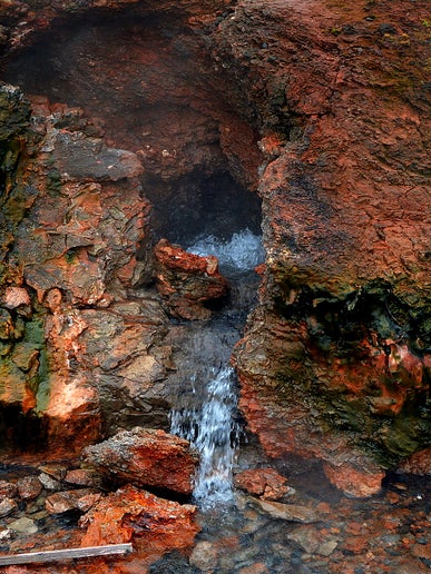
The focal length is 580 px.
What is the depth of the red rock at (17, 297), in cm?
629.3
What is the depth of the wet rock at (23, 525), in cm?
509.8
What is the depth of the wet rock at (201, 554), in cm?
475.8
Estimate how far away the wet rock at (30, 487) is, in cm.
553.9
